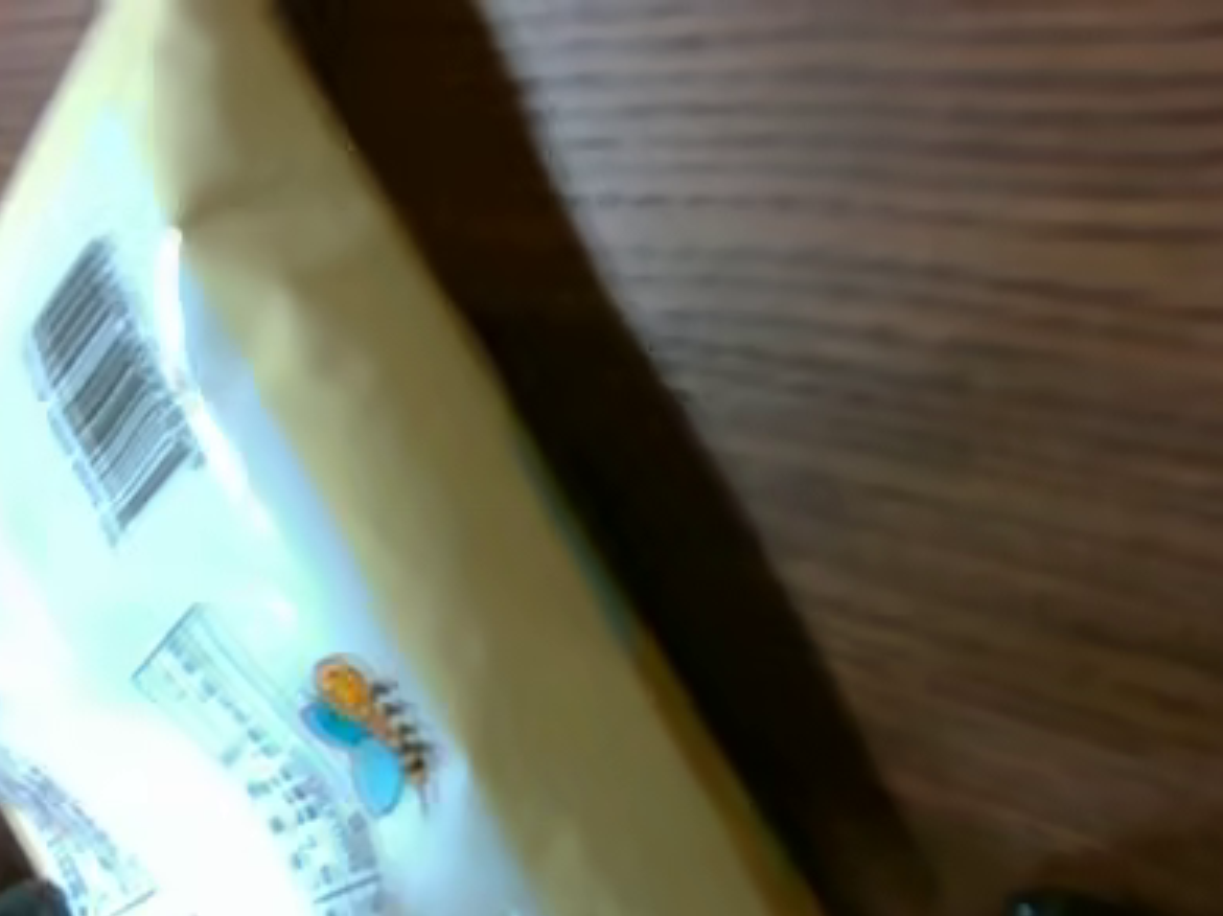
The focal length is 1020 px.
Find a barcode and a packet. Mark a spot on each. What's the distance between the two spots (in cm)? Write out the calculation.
Barcode: at (111, 396), depth ≈ 9.9 cm
Packet: at (359, 628), depth ≈ 9.0 cm
Difference across the image ≈ 3.4 cm
Depth difference = 9.9 - 9.0 = 0.9 cm
Straight-line distance = √(difference across the image² + depth difference²) = √(3.4² + 0.9²) = 3.5 cm
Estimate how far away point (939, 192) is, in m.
0.086
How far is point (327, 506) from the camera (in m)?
0.089
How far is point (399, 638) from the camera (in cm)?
8.9
